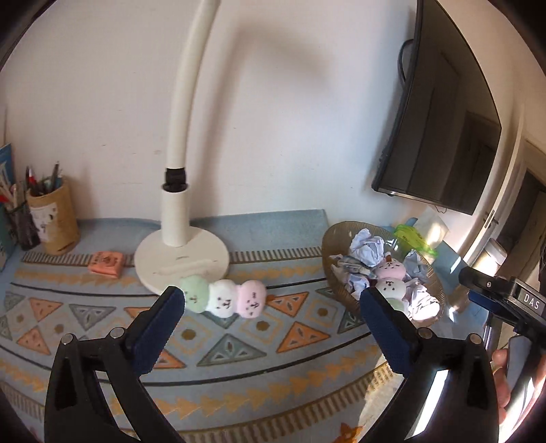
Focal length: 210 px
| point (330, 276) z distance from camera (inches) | 11.3 |
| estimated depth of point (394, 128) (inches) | 12.5 |
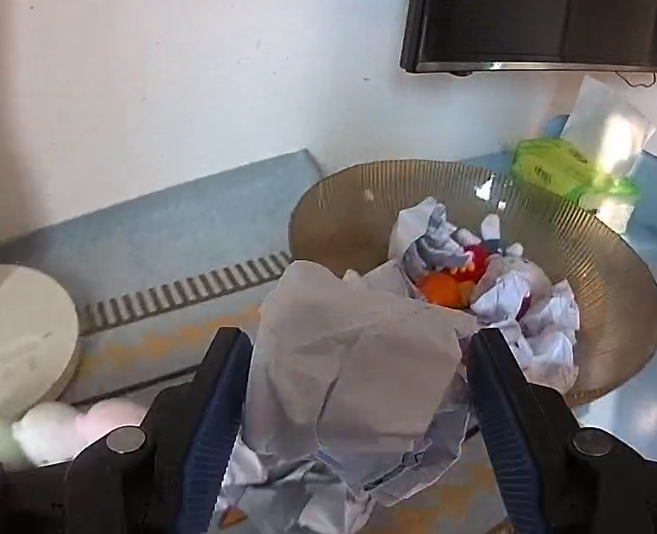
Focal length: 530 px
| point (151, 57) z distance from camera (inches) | 14.4 |
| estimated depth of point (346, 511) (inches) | 8.5 |
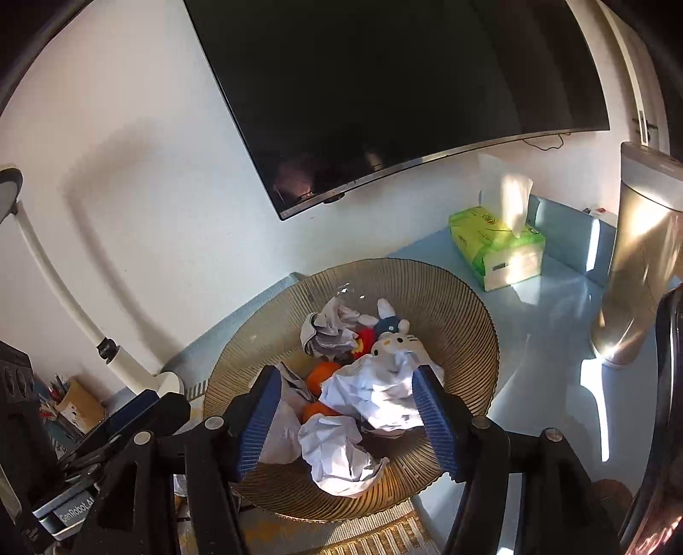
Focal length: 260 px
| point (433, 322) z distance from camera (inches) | 9.8 |
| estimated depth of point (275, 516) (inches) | 7.0 |
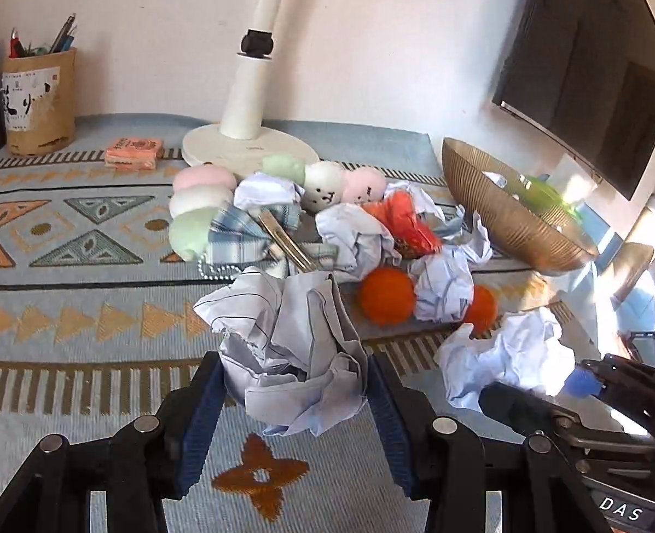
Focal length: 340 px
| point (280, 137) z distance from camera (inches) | 15.8 |
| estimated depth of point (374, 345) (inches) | 8.4 |
